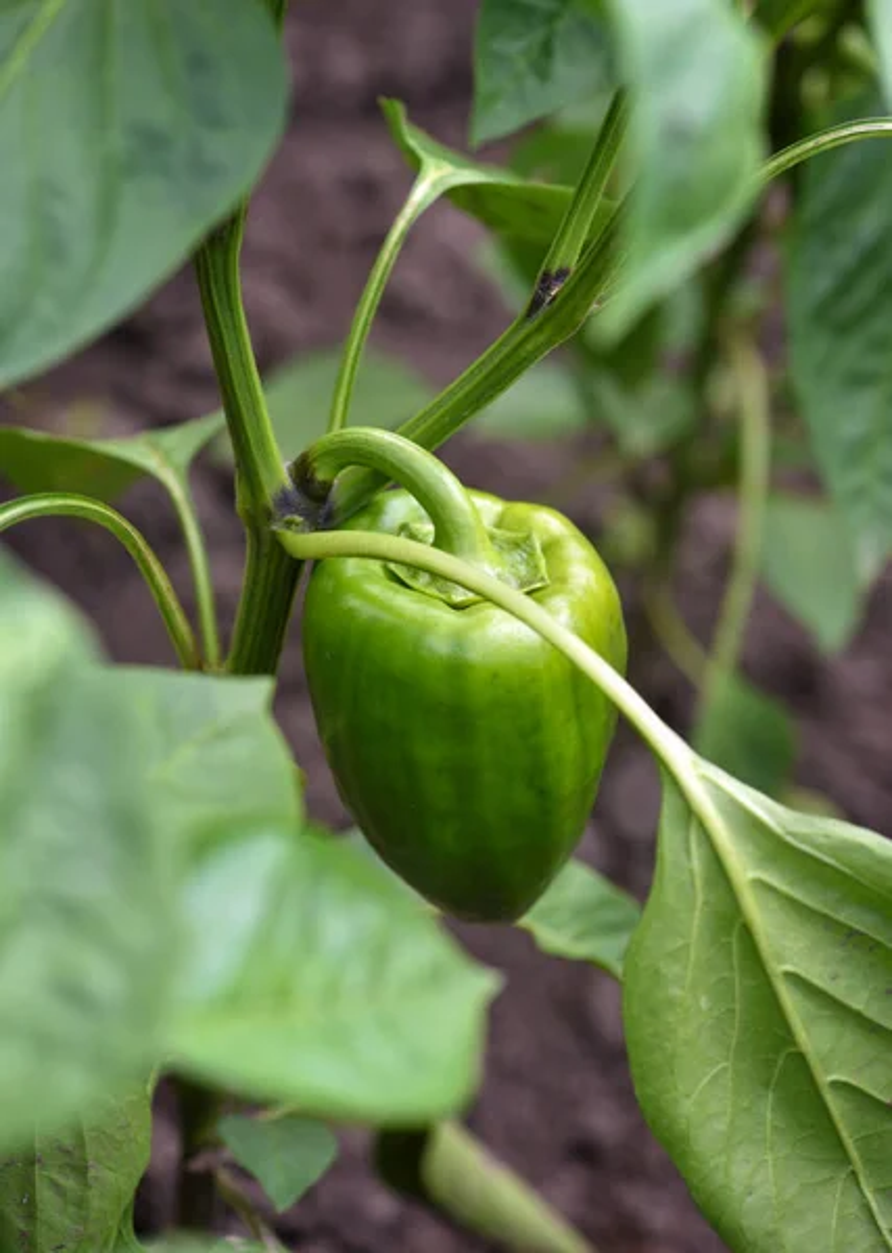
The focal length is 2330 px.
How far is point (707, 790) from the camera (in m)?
0.461
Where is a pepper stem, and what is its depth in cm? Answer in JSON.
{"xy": [402, 473], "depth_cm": 45.6}
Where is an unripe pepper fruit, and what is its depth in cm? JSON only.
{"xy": [460, 688], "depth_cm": 45.6}
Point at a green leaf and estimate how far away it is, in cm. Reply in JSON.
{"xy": [324, 984], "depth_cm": 33.1}
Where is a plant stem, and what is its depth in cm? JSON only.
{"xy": [249, 458], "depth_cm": 47.5}
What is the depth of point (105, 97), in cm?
40.0
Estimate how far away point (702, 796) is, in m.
0.460
